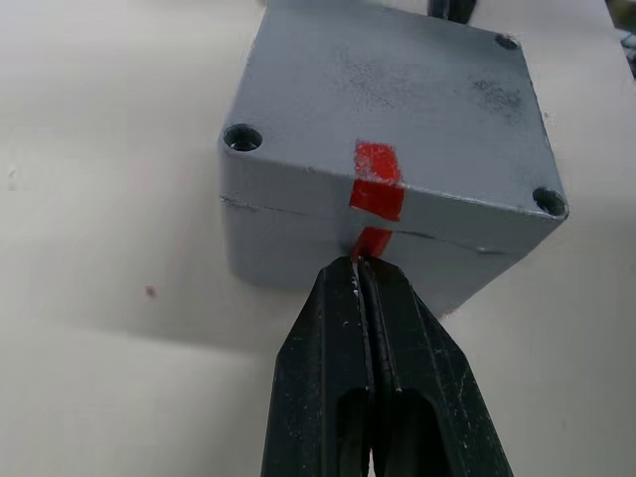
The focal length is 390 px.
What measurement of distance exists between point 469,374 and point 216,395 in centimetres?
6.6

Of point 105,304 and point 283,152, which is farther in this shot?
point 105,304

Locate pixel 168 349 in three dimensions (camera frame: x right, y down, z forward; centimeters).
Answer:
(-4.0, 3.0, 10.4)

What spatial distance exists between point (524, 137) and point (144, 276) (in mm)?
106

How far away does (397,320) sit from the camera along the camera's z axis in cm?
7.1

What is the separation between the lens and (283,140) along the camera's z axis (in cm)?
7.6

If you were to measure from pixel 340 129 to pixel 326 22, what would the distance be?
0.040 m

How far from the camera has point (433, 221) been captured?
0.082 meters

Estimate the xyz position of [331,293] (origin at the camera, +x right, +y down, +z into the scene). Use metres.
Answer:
(0.003, 0.011, 0.081)

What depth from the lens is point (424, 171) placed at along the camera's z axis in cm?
7.8

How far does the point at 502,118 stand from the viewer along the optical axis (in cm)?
9.3

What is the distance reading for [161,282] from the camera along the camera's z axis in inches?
4.40

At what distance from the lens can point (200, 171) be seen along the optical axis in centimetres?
13.1

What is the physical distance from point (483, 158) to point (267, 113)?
47 millimetres

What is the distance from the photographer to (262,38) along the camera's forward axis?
9.4 cm

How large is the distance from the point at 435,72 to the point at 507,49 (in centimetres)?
3.0

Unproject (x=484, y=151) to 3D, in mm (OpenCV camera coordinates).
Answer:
(36, -19, 85)

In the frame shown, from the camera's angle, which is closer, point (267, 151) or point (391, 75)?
point (267, 151)

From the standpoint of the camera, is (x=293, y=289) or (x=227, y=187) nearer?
(x=227, y=187)

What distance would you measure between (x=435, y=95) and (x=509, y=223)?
0.036 m

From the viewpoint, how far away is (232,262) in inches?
4.24
